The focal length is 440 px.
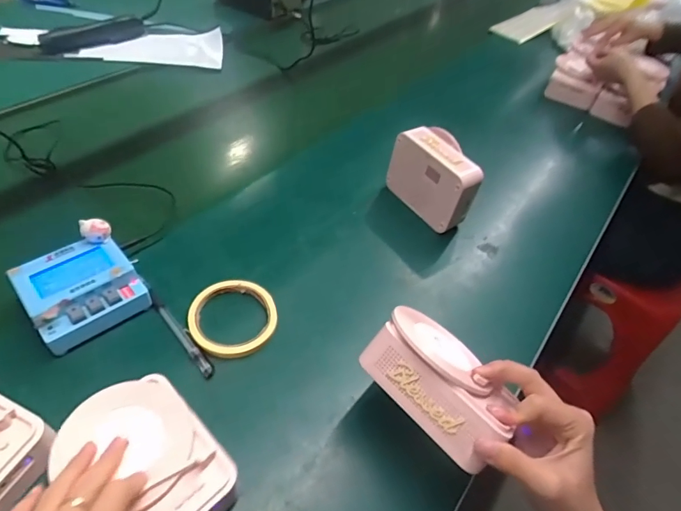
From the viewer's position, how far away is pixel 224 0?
3.538 feet

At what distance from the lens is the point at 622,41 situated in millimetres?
1000

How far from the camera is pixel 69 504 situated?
0.942ft

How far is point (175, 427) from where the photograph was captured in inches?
14.30

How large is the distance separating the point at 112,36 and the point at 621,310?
1.27 meters

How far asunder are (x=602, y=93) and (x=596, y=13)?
0.29m

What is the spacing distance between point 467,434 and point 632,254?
33.36 inches

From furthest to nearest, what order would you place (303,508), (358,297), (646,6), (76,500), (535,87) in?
(646,6), (535,87), (358,297), (303,508), (76,500)

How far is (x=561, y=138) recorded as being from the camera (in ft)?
3.07

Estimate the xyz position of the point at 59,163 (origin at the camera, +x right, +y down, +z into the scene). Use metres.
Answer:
(-0.401, -0.131, 0.627)

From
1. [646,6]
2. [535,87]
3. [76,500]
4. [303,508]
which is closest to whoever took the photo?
[76,500]

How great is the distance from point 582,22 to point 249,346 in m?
1.12

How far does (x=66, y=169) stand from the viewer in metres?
0.63

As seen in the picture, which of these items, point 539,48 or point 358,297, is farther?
point 539,48

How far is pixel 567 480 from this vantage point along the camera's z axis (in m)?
0.30

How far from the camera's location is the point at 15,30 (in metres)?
0.86

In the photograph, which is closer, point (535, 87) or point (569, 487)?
point (569, 487)

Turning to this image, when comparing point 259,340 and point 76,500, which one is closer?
point 76,500

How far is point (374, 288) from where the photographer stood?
557 mm

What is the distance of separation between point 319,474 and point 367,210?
355 millimetres

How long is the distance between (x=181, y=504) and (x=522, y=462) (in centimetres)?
25.1

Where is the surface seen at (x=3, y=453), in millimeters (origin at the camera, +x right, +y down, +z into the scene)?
(-258, 152, 337)

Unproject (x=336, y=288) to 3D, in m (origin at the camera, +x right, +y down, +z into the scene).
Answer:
(-0.005, 0.042, 0.555)
